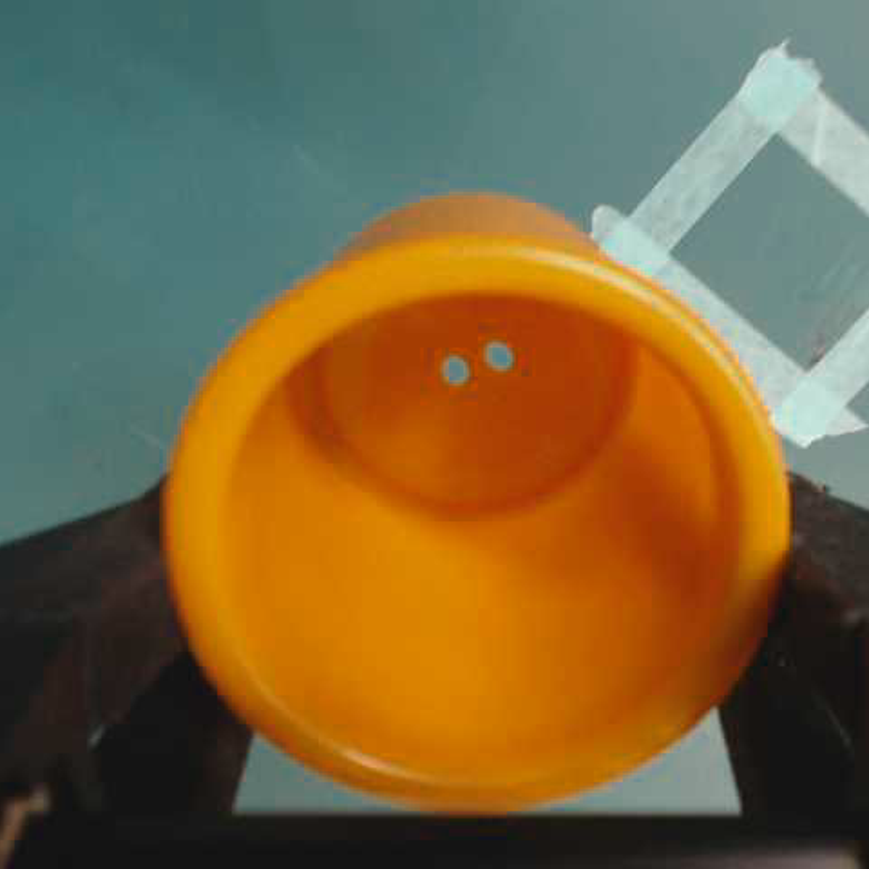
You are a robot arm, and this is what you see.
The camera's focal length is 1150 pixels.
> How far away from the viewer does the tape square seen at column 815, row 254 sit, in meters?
Close to 0.249 meters.
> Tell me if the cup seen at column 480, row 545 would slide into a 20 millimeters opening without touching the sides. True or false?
false
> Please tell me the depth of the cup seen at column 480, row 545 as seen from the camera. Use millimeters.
About 156 millimeters.
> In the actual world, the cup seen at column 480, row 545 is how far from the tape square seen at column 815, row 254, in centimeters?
It comes to 12.9 centimeters.
